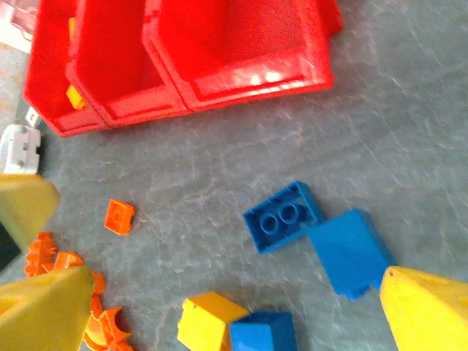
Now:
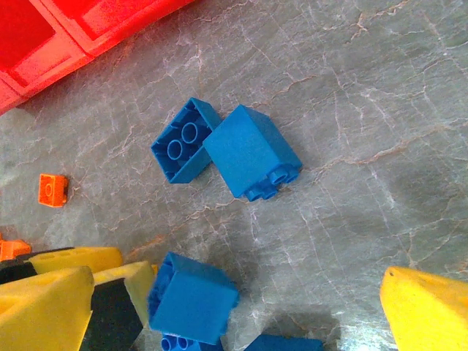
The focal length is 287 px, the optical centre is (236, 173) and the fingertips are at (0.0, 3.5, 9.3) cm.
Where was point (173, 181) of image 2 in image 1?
[263, 252]
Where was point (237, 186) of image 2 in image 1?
[340, 285]
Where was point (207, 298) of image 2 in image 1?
out of view
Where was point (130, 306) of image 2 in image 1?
out of view
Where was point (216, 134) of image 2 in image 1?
[325, 229]
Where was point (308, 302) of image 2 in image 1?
out of view
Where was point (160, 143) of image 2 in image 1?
[254, 213]
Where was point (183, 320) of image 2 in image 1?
out of view
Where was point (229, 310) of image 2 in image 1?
out of view
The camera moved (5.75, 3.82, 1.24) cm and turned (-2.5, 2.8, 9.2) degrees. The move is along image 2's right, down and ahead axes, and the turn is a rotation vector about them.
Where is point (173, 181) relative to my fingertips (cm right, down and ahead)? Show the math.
Same point in image 1: (263, 252)
Lens distortion: small
Corrected for the turn = (263, 252) rotated by (2.5, -2.8, -9.2) degrees = (260, 234)
Shift in x = 260 - 173 = 87 px
Pixels from centre = 260 - 236 = 24 px
Depth = (focal length * move right - pixels from centre * move ahead) / shift = (287 * 5.75 - 24 * 1.24) / 87 = (1650.25 - 29.76) / 87 = 1620.49 / 87 = 18.6 cm
Right of the camera = (x - centre x) * depth / focal length = (173 - 236) * 18.6 / 287 = -4.1 cm
Down from the camera = (y - centre y) * depth / focal length = (181 - 173) * 18.6 / 287 = 0.5 cm
From the fingertips = (right, down, depth) - fingertips = (-4.1, 0.5, 18.6) - (0.0, 3.5, 9.3) = (-4.1, -3.0, 9.3) cm
Between the fingers? no
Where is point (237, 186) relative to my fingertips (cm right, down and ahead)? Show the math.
Same point in image 1: (340, 285)
Lens distortion: small
Corrected for the turn = (340, 285) rotated by (2.5, -2.8, -9.2) degrees = (338, 253)
Shift in x = 338 - 237 = 101 px
Pixels from centre = 338 - 236 = 102 px
Depth = (focal length * move right - pixels from centre * move ahead) / shift = (287 * 5.75 - 102 * 1.24) / 101 = (1650.25 - 126.48) / 101 = 1523.77 / 101 = 15.1 cm
Right of the camera = (x - centre x) * depth / focal length = (237 - 236) * 15.1 / 287 = 0.1 cm
Down from the camera = (y - centre y) * depth / focal length = (186 - 173) * 15.1 / 287 = 0.7 cm
From the fingertips = (right, down, depth) - fingertips = (0.1, 0.7, 15.1) - (0.0, 3.5, 9.3) = (0.1, -2.8, 5.8) cm
Between the fingers? no
